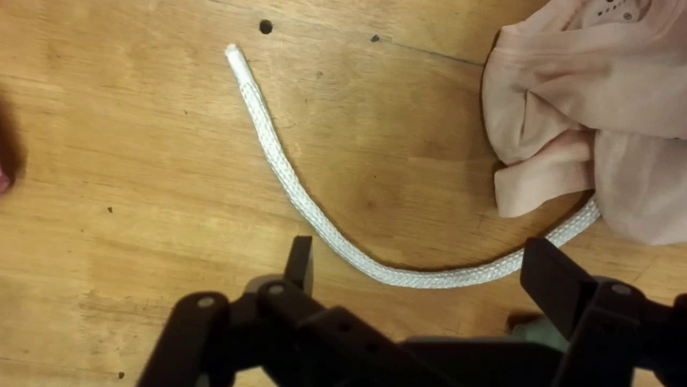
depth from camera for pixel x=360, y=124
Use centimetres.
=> 29.6 centimetres
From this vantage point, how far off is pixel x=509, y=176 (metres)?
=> 0.291 metres
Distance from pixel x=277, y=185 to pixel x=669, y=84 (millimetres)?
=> 255 millimetres
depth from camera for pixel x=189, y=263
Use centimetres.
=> 31.7 centimetres
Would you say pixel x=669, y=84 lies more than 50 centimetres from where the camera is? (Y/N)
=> N
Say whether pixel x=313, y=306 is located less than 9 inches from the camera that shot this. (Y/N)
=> Y
